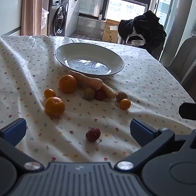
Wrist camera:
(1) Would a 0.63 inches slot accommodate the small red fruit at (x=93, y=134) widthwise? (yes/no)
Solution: No
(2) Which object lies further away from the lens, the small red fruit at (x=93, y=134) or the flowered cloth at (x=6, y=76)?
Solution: flowered cloth
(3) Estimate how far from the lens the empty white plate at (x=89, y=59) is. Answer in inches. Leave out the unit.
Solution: 20.7
